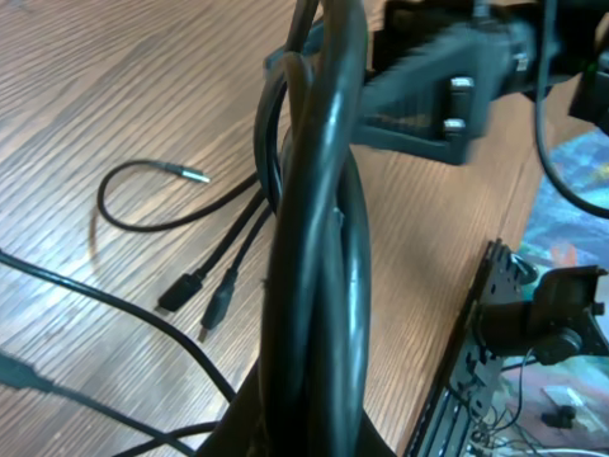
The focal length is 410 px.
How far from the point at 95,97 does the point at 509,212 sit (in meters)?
0.611

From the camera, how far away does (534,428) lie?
5.233 ft

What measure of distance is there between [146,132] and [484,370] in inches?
17.97

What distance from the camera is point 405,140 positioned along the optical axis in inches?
8.08

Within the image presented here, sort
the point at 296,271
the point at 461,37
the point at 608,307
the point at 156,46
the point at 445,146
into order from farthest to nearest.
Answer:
the point at 156,46 > the point at 608,307 > the point at 445,146 > the point at 461,37 > the point at 296,271

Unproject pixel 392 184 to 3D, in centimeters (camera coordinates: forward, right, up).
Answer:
(54.5, 11.6, 5.8)

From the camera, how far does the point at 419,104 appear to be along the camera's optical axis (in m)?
0.199

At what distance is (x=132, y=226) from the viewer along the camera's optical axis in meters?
0.357

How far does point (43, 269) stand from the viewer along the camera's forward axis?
314 millimetres

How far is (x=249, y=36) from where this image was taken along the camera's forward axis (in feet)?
1.607

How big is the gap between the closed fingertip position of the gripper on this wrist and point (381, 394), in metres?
0.385

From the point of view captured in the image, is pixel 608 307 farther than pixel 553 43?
Yes

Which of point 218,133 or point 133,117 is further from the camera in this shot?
point 218,133

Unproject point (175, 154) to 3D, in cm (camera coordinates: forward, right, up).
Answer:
(39.8, -12.4, 7.2)

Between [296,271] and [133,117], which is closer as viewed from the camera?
[296,271]

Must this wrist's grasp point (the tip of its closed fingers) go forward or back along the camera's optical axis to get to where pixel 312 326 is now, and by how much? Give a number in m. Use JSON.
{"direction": "back", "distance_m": 0.033}

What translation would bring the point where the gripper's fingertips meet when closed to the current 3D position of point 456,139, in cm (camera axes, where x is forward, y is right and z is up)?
(11.3, 7.8, 7.9)

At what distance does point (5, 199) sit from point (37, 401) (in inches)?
5.99

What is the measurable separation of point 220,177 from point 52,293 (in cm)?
18.0

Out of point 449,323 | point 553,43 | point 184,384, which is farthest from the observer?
point 449,323

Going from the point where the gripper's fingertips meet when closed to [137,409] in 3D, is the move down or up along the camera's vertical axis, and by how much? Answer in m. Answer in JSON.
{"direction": "down", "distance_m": 0.107}

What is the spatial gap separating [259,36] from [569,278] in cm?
44.1

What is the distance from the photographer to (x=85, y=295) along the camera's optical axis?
32.4 cm

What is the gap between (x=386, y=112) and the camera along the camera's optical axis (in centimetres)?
19.7

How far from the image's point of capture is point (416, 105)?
19.9cm

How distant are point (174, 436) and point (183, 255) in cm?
14.9

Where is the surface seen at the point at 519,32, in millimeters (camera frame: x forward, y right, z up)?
(233, 123, 112)
